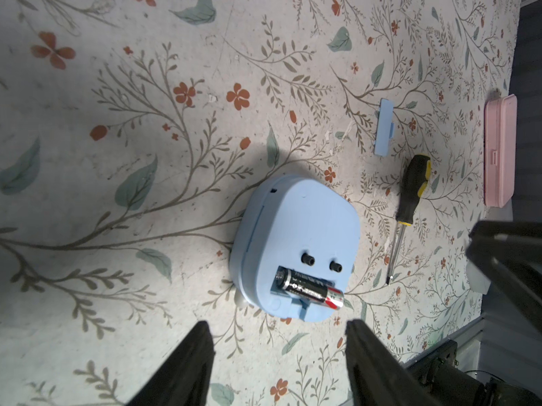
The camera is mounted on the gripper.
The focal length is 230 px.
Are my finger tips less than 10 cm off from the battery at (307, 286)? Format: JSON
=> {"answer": true}
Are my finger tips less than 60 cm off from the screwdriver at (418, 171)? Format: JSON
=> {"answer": true}
